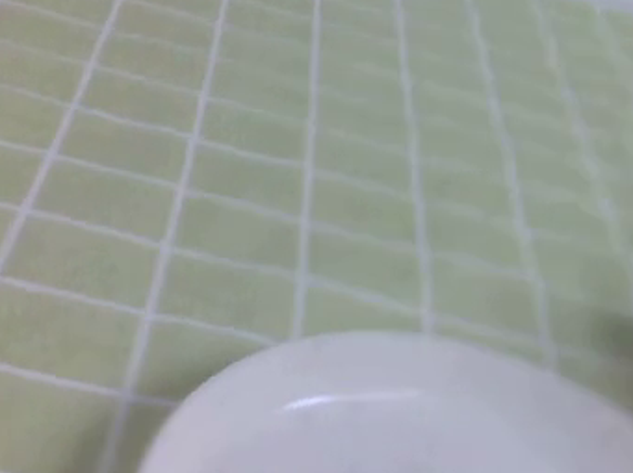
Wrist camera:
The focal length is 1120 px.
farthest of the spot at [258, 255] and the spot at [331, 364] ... The spot at [258, 255].
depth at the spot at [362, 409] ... 0.342 m.
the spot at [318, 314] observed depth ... 0.382 m.
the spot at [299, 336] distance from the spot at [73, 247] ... 0.080 m.
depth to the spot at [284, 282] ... 0.392 m.
